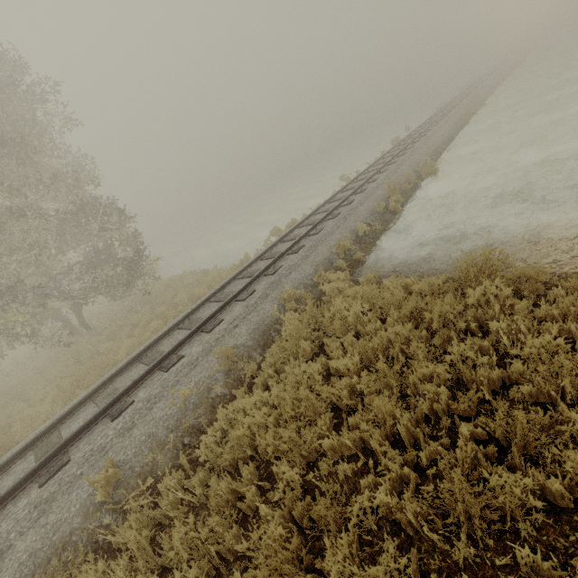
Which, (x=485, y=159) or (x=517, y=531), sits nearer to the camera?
(x=517, y=531)

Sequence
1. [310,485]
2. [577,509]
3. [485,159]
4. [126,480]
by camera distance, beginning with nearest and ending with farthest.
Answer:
[577,509], [310,485], [126,480], [485,159]

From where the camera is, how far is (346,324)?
5824mm

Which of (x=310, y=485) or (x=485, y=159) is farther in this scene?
(x=485, y=159)

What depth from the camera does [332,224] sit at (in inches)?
443

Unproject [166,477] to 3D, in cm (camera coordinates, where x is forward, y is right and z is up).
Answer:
(455, -193, -297)

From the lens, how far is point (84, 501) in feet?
15.3

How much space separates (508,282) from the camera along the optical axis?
479 cm

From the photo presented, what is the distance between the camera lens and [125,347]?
34.4ft

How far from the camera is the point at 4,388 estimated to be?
13.7 m

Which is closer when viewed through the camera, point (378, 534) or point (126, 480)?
point (378, 534)

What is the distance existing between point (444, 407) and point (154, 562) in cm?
417

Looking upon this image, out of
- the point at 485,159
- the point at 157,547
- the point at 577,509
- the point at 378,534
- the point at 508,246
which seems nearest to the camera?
the point at 577,509

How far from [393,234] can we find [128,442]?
9.19 metres

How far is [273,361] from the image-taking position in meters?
5.99

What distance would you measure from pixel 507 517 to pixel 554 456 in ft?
2.32

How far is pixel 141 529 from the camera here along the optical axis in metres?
4.04

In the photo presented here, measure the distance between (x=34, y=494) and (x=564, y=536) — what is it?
751cm

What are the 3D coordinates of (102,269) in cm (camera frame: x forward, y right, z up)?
(1520, -981, 102)

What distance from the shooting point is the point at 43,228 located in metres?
11.5

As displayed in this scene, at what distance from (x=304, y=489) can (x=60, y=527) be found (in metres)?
3.89
